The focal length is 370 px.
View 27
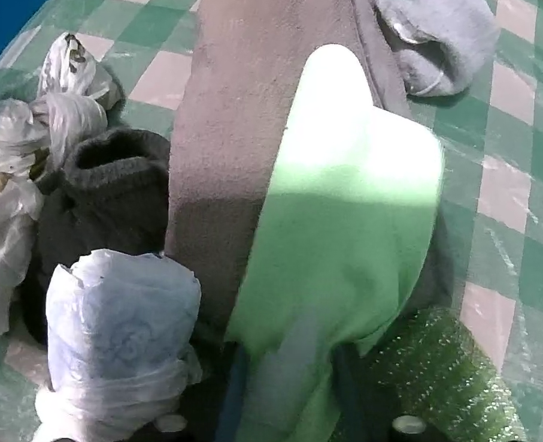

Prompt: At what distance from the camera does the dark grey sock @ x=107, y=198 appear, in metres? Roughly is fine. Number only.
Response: 0.11

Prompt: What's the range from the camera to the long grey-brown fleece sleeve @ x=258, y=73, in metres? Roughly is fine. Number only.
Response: 0.13

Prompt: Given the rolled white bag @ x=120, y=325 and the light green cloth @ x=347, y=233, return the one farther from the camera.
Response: light green cloth

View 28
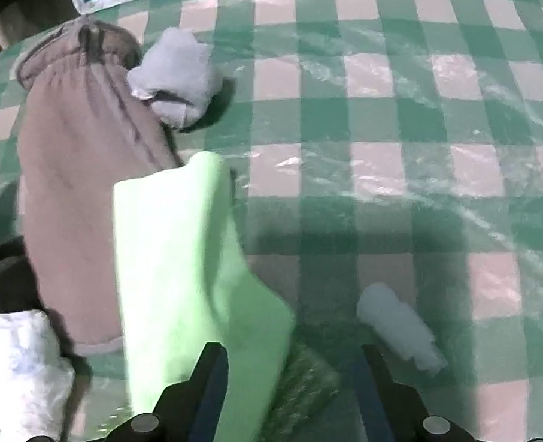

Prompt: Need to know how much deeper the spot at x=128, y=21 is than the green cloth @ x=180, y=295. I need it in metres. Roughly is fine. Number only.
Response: 0.11

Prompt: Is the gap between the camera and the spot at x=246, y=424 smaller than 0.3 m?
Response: yes

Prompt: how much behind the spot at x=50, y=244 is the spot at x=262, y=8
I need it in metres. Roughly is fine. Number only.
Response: 0.07

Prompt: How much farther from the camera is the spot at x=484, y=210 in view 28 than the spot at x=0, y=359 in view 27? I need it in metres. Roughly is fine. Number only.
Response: 0.06

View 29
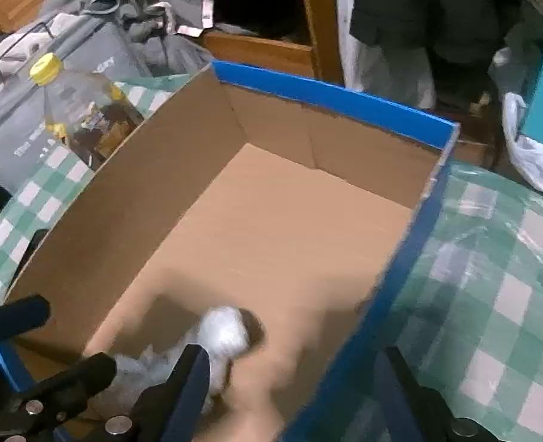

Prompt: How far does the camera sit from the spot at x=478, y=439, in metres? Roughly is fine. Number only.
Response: 0.06

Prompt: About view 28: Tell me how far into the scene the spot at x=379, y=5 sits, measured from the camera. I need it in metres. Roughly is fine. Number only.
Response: 0.23

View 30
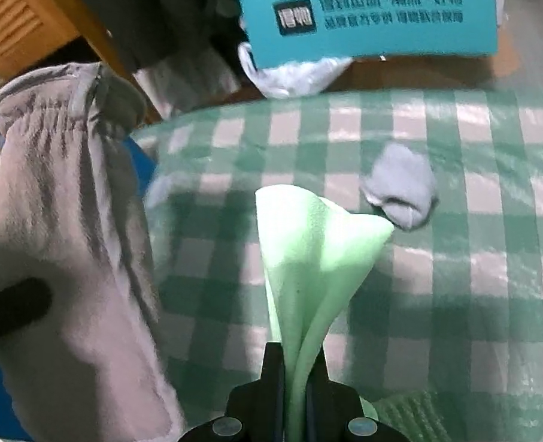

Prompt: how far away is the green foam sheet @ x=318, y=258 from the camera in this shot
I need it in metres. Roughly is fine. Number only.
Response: 0.12

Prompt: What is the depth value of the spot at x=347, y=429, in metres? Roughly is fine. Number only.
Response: 0.07

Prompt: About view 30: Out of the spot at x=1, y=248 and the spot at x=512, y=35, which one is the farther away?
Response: spot at x=512, y=35

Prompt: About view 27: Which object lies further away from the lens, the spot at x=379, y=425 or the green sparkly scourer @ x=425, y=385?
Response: green sparkly scourer @ x=425, y=385

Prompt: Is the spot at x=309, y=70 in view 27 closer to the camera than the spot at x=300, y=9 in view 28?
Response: yes

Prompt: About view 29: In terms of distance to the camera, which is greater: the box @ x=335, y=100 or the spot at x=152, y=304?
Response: spot at x=152, y=304

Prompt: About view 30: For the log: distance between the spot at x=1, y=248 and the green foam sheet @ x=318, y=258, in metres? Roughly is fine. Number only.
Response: 0.14

